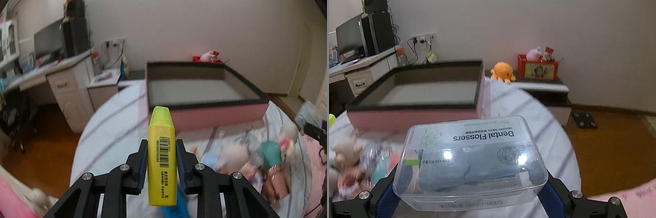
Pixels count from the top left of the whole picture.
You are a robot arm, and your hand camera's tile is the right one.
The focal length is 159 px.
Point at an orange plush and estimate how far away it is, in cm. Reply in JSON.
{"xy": [502, 71], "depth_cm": 112.7}
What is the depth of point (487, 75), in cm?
125.0
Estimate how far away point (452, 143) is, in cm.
9.9
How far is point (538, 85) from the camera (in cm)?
110.3
